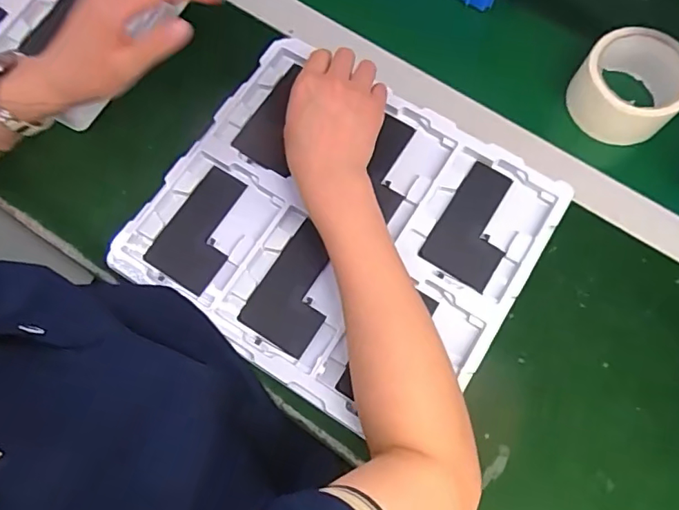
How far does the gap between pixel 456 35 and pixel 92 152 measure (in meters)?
0.412

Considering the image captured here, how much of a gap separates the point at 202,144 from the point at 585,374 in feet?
1.295

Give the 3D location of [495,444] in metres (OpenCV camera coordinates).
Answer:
(0.125, 0.152, 0.424)

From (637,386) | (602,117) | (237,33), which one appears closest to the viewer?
(637,386)

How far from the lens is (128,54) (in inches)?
15.79

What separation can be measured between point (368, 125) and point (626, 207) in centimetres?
25.1

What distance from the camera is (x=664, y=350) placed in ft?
1.461

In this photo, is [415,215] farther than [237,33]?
No

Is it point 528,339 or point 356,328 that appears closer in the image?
point 356,328

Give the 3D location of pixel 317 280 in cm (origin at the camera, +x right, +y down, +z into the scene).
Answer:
(-1.9, 2.2, 45.9)

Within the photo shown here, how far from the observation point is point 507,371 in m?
0.440

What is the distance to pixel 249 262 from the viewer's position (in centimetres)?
46.8

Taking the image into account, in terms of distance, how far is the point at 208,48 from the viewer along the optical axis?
56.1 centimetres

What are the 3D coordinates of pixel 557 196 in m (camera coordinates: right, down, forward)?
(0.195, -0.052, 0.473)

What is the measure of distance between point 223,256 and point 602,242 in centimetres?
34.0

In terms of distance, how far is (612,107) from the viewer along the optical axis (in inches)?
18.45

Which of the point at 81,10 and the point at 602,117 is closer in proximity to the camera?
the point at 81,10

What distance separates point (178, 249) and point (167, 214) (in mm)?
40

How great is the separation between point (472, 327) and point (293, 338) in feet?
0.495

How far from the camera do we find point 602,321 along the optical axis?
45.4cm

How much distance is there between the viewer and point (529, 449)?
423 millimetres

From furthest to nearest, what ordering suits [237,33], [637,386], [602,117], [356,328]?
1. [237,33]
2. [602,117]
3. [637,386]
4. [356,328]

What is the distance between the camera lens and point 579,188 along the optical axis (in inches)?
19.14
